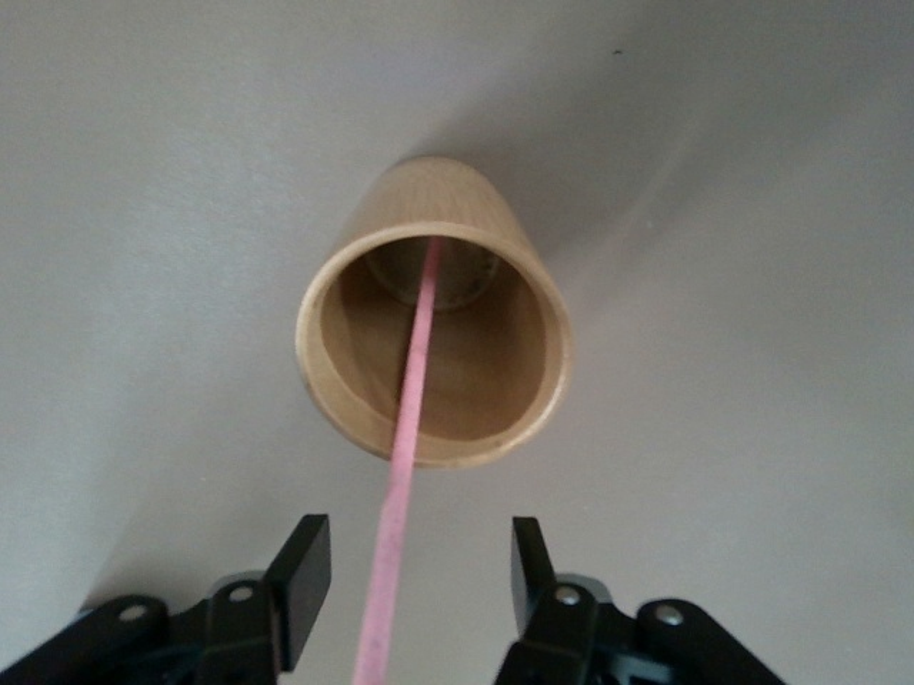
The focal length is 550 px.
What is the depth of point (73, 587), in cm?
36.9
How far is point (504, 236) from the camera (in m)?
0.152
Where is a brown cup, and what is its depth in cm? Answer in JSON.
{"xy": [500, 353], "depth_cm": 21.7}
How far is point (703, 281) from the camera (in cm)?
29.5
